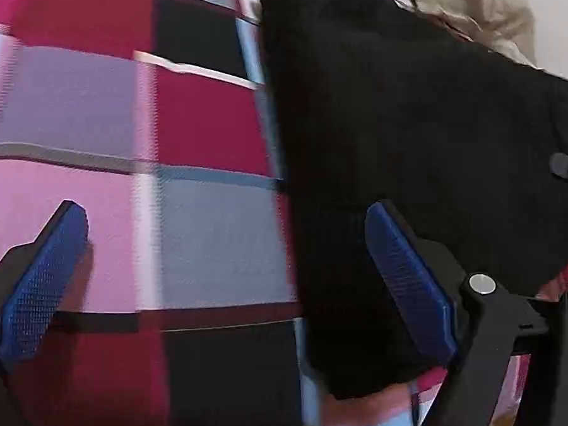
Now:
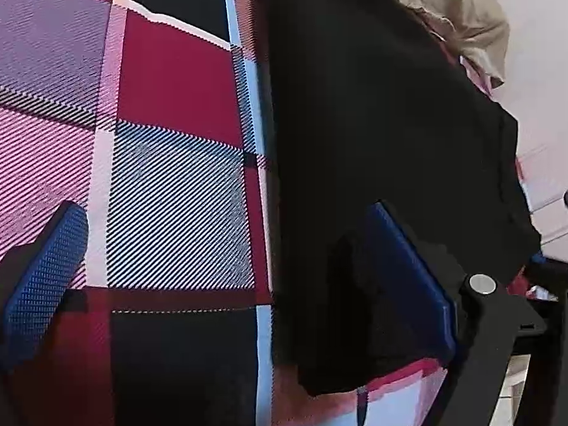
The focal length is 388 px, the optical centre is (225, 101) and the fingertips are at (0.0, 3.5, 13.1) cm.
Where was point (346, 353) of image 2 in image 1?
[374, 356]
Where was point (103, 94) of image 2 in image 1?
[138, 143]
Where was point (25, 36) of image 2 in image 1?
[63, 99]
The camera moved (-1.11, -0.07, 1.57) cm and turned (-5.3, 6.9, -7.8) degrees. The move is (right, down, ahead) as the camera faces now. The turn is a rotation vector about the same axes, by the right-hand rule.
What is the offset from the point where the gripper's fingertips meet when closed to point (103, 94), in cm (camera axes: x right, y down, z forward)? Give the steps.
Match in image 1: (138, 143)
Lens distortion: too large to triangulate
Depth ≈ 14.1 cm
Right of the camera ≈ -4.6 cm
Down from the camera ≈ -0.2 cm
From the fingertips = (right, down, depth) − fingertips = (-4.6, -0.2, 14.1) − (0.0, 3.5, 13.1) = (-4.6, -3.7, 1.0) cm
Between the fingers? no
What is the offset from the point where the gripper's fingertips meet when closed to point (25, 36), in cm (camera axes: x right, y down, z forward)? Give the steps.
Match in image 1: (63, 99)
Lens distortion: too large to triangulate
Depth ≈ 13.0 cm
Right of the camera ≈ -7.5 cm
Down from the camera ≈ -2.4 cm
From the fingertips = (right, down, depth) − fingertips = (-7.5, -2.4, 13.0) − (0.0, 3.5, 13.1) = (-7.5, -5.9, -0.1) cm
Between the fingers? no
